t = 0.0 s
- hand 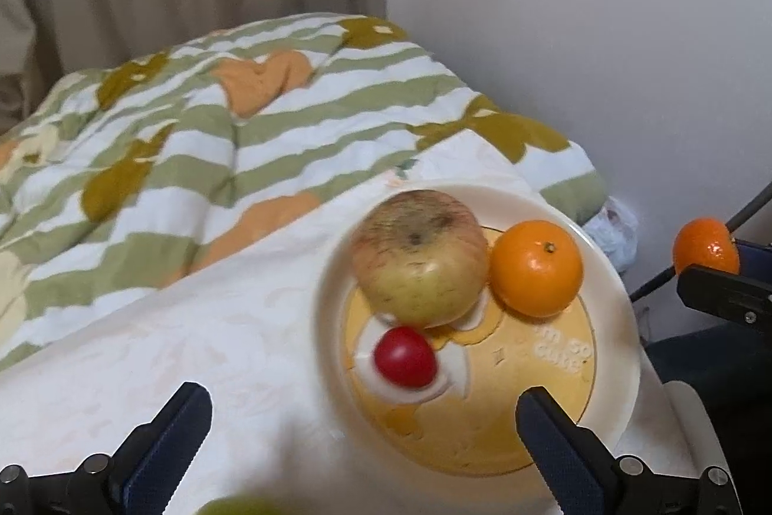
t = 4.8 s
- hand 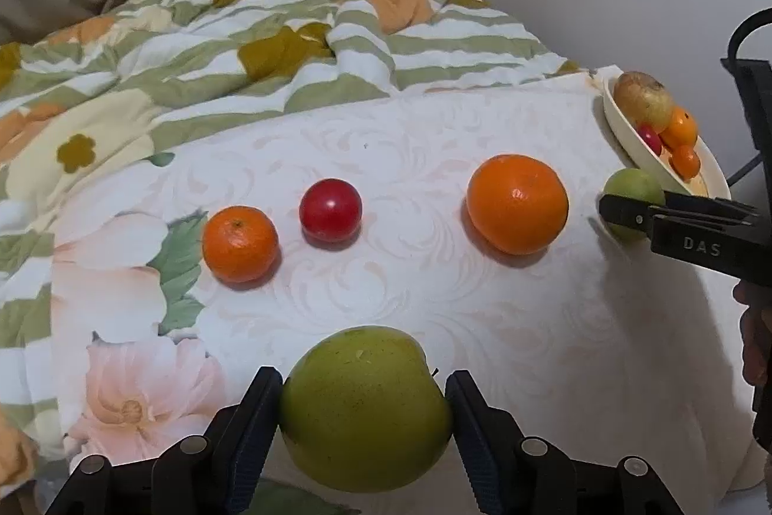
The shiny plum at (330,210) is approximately 3.0 centimetres in width.
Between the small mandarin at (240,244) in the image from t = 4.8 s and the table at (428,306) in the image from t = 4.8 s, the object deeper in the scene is the table.
